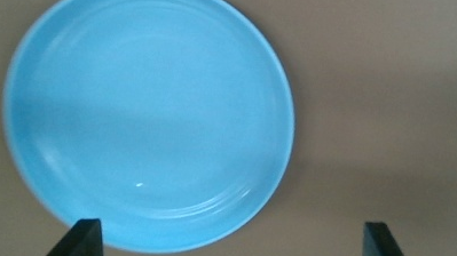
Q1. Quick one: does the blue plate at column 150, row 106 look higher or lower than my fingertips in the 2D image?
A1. higher

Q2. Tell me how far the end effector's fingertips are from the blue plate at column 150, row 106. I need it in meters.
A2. 0.179

